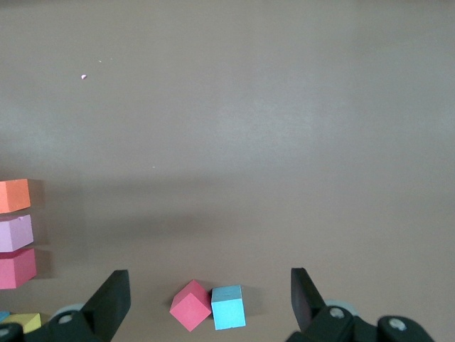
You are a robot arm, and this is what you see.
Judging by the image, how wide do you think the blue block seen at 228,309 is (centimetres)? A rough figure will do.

Maybe 6 centimetres.

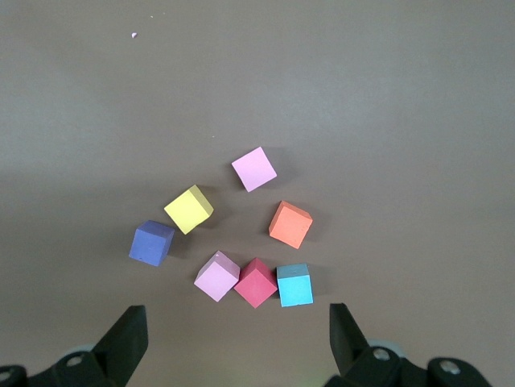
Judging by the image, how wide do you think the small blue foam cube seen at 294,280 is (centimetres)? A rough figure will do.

Maybe 6 centimetres.

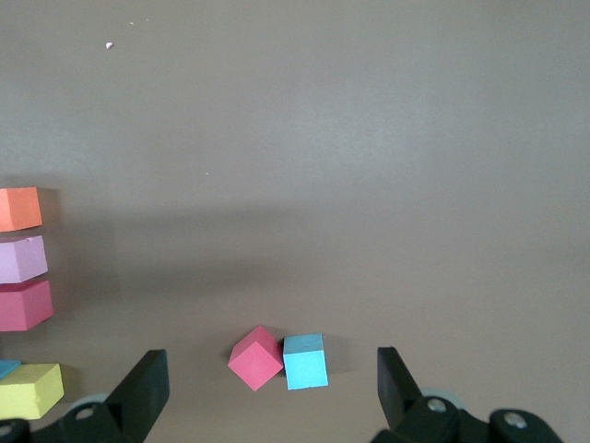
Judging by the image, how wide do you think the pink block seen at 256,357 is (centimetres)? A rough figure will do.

Maybe 8 centimetres.

